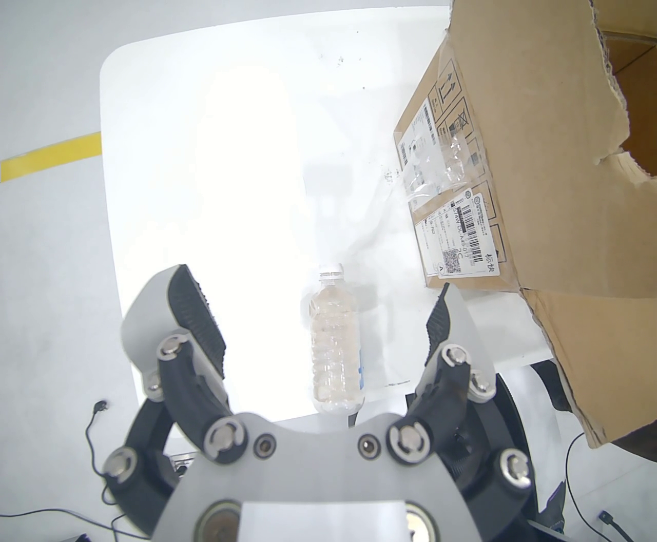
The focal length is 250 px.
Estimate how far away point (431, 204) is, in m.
0.29
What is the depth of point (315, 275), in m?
0.35
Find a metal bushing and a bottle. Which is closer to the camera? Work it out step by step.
Metal bushing: at (119, 465), depth: about 6.2 cm
Bottle: at (339, 392), depth: about 28.9 cm
Depths: 6.2 < 28.9
Closer to the camera: metal bushing
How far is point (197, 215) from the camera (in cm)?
33.9
